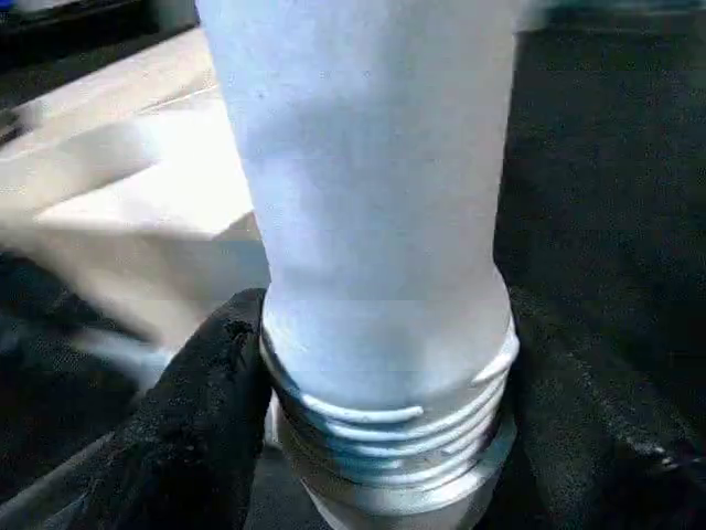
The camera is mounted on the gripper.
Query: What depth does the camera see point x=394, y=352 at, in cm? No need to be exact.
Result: 7 centimeters
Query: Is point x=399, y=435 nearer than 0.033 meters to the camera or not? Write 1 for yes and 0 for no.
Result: 0
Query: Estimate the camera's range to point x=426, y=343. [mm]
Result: 72 millimeters
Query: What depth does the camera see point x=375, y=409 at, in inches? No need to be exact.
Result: 3 inches
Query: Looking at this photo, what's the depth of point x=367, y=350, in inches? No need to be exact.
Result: 3 inches
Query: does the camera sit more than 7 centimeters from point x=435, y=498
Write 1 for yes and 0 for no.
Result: 1
